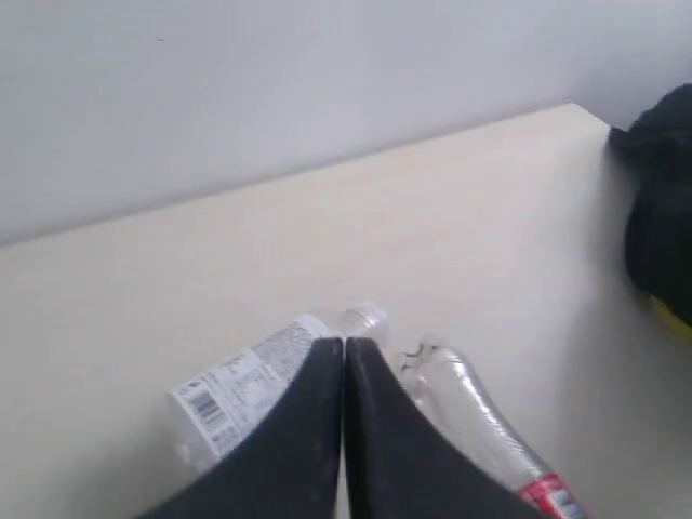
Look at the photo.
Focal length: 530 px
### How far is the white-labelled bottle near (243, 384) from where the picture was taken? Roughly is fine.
Approx. 34 cm.

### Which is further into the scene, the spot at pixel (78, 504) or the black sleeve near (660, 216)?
The black sleeve near (660, 216).

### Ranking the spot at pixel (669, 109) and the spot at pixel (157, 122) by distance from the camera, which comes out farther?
The spot at pixel (669, 109).

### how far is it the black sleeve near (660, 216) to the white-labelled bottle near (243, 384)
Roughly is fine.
Approx. 42 cm.

